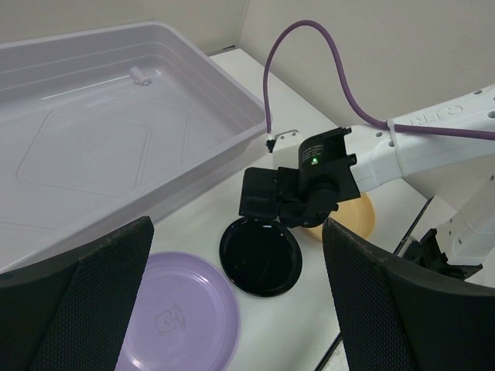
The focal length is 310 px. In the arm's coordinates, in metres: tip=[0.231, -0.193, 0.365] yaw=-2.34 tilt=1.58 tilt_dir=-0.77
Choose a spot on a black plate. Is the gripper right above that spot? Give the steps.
Black plate: pixel (260, 253)
Spot straight below the gripper: (174, 358)
Error right in the picture ≈ 0.121 m
Error up in the picture ≈ 0.171 m
Picture right, in the arm's axes = (cos(yaw), sin(yaw)) = (cos(-2.34), sin(-2.34)) = (-0.696, -0.718)
Picture up, in the arm's axes = (-sin(yaw), cos(yaw)) = (0.718, -0.696)
Move = error right × picture right + error up × picture up = 0.121 × (-0.696, -0.718) + 0.171 × (0.718, -0.696) = (0.039, -0.206) m
Goal = tip + move = (0.231, -0.193) + (0.039, -0.206) = (0.270, -0.399) m
Distance to move = √(0.039² + (-0.206)²) = 0.210 m
Lined up (within 0.02 m)? 0.210 ≥ 0.02, so no
